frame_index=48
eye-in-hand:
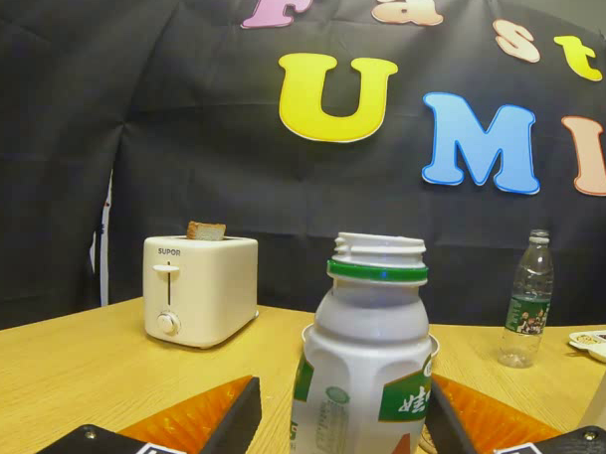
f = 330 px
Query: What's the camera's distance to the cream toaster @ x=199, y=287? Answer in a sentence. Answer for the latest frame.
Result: The cream toaster @ x=199, y=287 is at a depth of 14.9 inches.
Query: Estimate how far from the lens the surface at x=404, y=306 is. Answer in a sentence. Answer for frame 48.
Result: From where the picture was taken, the surface at x=404, y=306 is about 4.0 inches away.
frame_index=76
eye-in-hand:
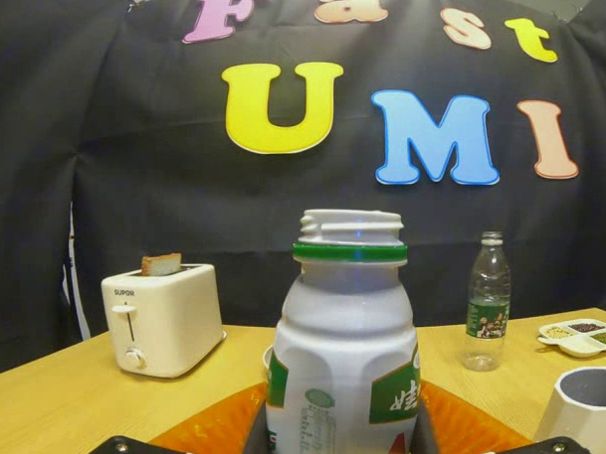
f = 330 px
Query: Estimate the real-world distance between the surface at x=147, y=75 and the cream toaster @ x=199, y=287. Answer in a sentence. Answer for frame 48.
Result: The estimated distance from the cream toaster @ x=199, y=287 to the surface at x=147, y=75 is 33.5 inches.
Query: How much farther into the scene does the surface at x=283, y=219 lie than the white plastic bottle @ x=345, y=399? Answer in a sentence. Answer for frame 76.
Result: The extra depth of the surface at x=283, y=219 over the white plastic bottle @ x=345, y=399 is 27.4 inches.
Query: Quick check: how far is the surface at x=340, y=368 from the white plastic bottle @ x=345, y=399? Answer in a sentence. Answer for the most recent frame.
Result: The vector from the surface at x=340, y=368 to the white plastic bottle @ x=345, y=399 has a length of 0.5 inches.
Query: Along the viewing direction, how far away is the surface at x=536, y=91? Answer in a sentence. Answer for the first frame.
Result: The camera sees the surface at x=536, y=91 at a depth of 29.4 inches.
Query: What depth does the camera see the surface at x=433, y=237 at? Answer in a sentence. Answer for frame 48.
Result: The z-distance from the camera to the surface at x=433, y=237 is 29.9 inches.
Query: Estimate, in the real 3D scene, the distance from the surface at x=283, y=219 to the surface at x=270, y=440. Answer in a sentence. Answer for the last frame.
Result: The distance separating the surface at x=283, y=219 and the surface at x=270, y=440 is roughly 27.3 inches.
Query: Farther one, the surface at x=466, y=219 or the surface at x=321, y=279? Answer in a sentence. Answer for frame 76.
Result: Between the surface at x=466, y=219 and the surface at x=321, y=279, the one lying at greater depth is the surface at x=466, y=219.
